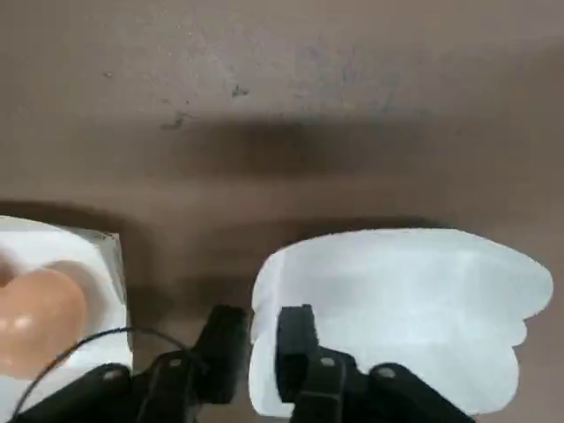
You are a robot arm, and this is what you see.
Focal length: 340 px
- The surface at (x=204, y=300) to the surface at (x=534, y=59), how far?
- The surface at (x=534, y=59) lies at a distance from the surface at (x=204, y=300) of about 0.224 metres.
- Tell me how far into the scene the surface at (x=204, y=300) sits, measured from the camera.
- Looking through the camera, the surface at (x=204, y=300) is about 0.204 metres away.
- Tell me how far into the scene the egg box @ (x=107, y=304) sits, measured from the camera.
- The egg box @ (x=107, y=304) appears at a camera distance of 0.193 metres.
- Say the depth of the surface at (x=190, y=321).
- The surface at (x=190, y=321) has a depth from the camera of 0.207 metres.
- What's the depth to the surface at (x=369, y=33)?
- The z-distance from the camera to the surface at (x=369, y=33) is 0.168 metres.
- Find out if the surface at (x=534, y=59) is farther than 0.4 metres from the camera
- nope
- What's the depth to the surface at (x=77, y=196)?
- The surface at (x=77, y=196) has a depth from the camera of 0.181 metres.
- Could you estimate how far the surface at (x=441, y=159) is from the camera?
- The z-distance from the camera to the surface at (x=441, y=159) is 0.189 metres.
